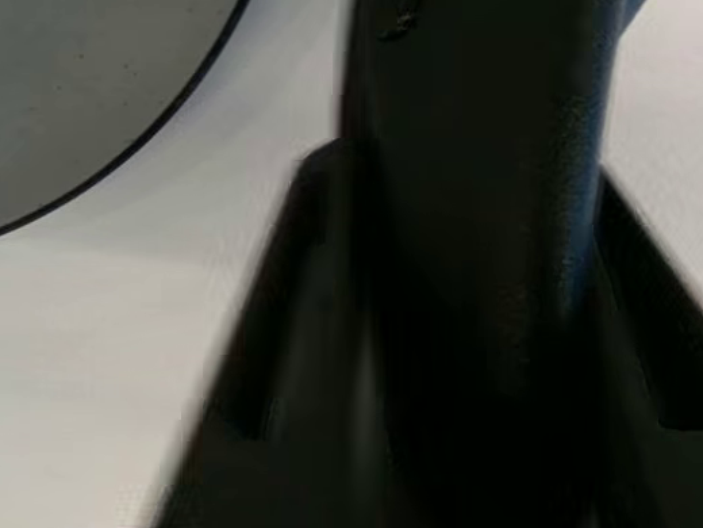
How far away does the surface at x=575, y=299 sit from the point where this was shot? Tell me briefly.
That's 8.6 cm.
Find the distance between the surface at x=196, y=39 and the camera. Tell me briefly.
The camera is 18.5 cm from the surface at x=196, y=39.
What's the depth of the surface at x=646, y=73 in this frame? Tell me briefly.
22.2 cm.
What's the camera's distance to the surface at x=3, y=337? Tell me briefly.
Estimated at 24.1 cm.
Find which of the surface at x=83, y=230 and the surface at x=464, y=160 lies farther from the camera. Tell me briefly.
That would be the surface at x=83, y=230.
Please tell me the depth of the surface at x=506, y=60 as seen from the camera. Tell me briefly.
8.1 cm, roughly.
